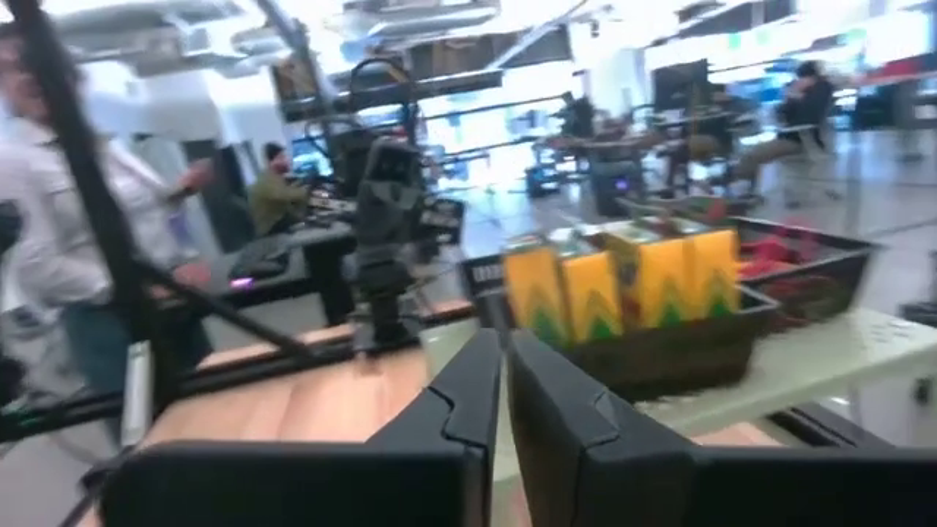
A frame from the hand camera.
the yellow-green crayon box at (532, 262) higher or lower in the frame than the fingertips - higher
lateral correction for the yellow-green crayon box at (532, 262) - right
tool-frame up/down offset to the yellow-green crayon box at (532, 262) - 4 centimeters down
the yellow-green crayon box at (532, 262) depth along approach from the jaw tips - 16 centimeters
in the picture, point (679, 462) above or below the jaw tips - below
